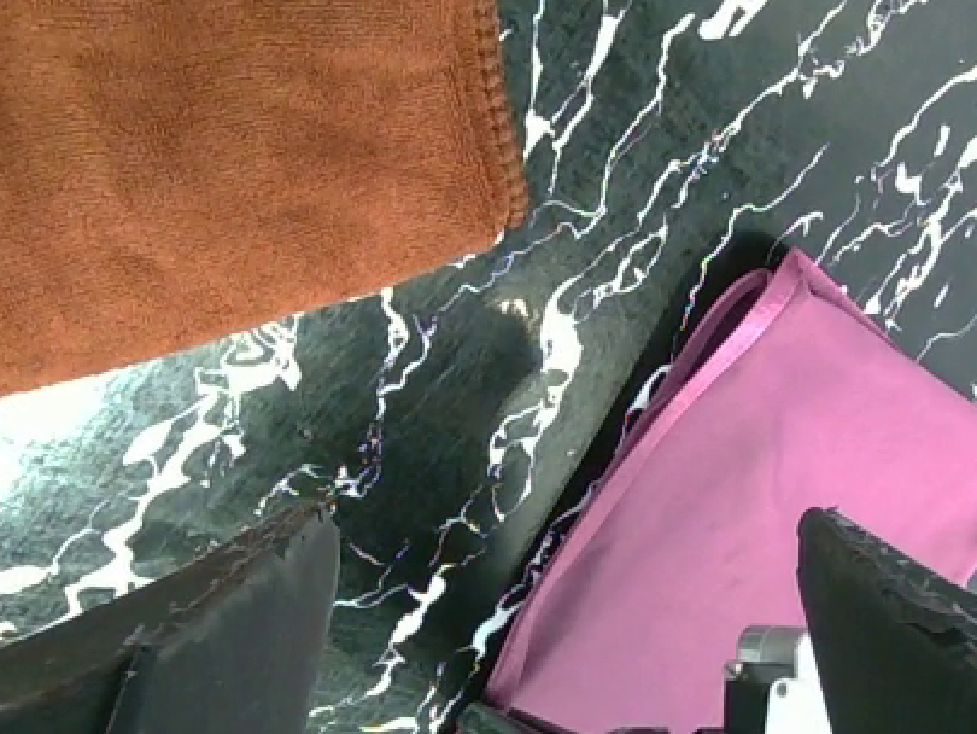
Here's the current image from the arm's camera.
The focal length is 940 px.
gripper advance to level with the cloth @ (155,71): 0.10 m
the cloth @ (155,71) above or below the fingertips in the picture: above
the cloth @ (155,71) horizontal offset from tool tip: 0.09 m to the left
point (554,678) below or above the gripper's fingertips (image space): below
